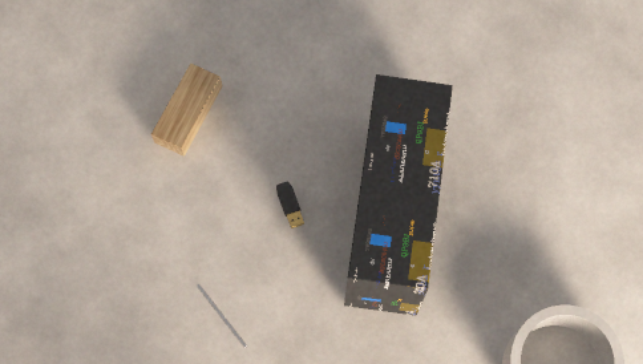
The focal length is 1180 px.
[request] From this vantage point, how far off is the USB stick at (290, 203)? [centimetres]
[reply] 100.9 cm or so.
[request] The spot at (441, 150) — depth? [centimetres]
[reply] Roughly 92.0 cm from the viewpoint.
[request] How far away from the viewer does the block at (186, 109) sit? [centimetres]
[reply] Depth: 101.9 cm.
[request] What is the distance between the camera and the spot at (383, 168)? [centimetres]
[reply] The depth is 91.5 cm.
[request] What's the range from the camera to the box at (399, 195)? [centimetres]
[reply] Its depth is about 90.9 cm.
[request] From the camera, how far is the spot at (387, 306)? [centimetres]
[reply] Its depth is about 96.8 cm.
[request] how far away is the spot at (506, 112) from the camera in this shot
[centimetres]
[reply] Somewhere near 104.5 cm.
